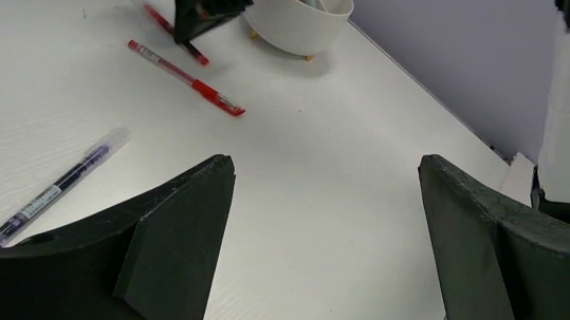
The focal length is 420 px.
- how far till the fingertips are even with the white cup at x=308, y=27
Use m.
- 0.375m
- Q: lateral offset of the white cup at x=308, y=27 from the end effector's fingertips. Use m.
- left: 0.039m
